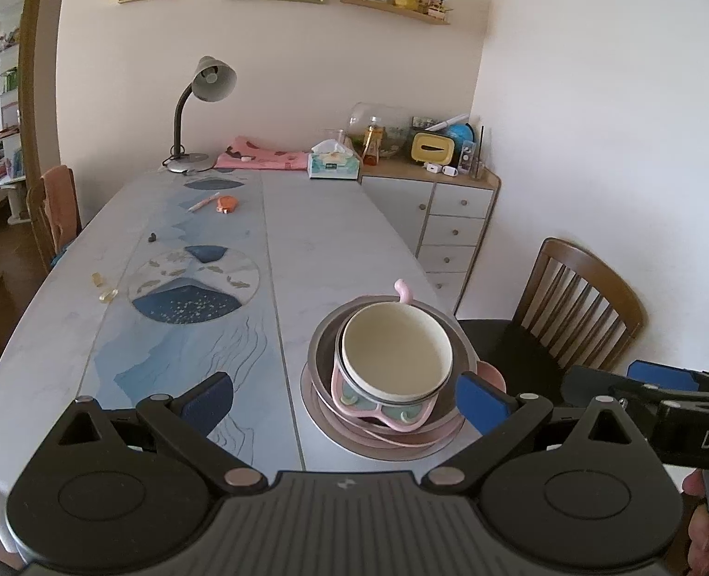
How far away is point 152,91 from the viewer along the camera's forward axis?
104.1 cm

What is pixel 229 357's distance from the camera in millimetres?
449

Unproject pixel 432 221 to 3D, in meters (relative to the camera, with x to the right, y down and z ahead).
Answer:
(0.312, -0.266, 1.350)

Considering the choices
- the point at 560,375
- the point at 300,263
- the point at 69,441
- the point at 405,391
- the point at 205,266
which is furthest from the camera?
the point at 560,375

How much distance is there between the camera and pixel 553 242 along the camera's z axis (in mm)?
990

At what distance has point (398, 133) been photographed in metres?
1.35

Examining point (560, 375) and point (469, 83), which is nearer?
point (560, 375)

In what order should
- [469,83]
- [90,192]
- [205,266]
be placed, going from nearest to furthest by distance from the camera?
[205,266] < [90,192] < [469,83]

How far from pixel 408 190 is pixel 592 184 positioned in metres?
0.67

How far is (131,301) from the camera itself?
1.648ft

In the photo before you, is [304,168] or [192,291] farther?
[304,168]

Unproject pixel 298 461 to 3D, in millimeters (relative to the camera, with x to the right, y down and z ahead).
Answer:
(-61, 190, 342)

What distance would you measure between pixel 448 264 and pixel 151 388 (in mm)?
1339

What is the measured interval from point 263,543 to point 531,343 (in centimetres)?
120.5

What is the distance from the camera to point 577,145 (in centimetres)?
91.4

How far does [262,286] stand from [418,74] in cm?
124.0

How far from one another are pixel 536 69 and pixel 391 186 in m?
0.77

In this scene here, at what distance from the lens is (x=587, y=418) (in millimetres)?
72

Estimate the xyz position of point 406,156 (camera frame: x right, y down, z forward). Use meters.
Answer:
(0.225, -0.564, 1.409)

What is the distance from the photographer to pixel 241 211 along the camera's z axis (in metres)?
0.83

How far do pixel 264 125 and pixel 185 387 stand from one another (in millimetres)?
1189

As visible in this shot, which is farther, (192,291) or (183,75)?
(183,75)

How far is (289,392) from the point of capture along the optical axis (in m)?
0.42
